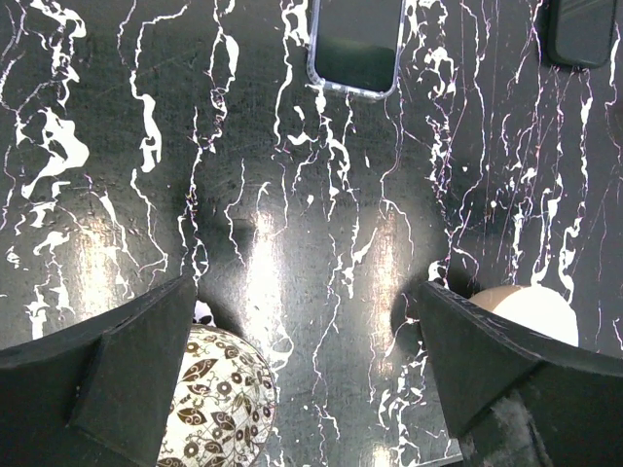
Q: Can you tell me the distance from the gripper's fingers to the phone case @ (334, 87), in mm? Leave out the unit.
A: 202
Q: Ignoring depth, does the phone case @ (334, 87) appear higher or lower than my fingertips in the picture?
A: higher
